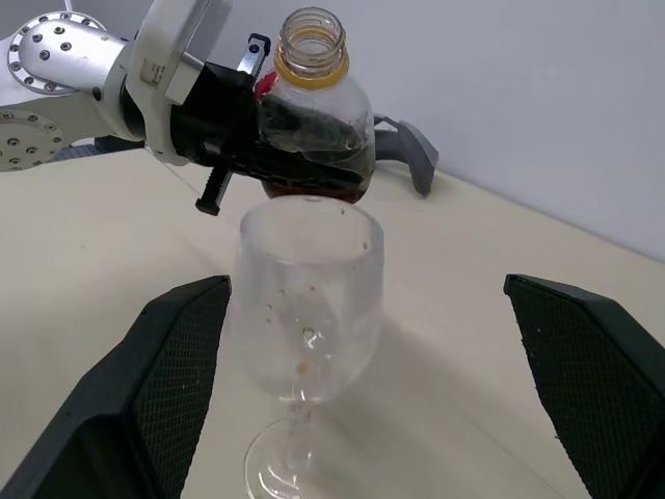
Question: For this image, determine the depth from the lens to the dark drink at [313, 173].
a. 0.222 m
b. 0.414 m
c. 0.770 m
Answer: a

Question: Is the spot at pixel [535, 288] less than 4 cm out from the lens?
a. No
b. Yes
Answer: a

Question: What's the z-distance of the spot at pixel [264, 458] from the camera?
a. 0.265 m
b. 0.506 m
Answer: a

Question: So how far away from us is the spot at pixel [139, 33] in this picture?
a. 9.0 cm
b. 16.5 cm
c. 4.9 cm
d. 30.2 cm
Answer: b

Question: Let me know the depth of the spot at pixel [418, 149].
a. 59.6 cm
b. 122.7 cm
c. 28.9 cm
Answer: a

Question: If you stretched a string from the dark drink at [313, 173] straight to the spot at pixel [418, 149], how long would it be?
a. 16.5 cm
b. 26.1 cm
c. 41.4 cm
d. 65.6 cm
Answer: c

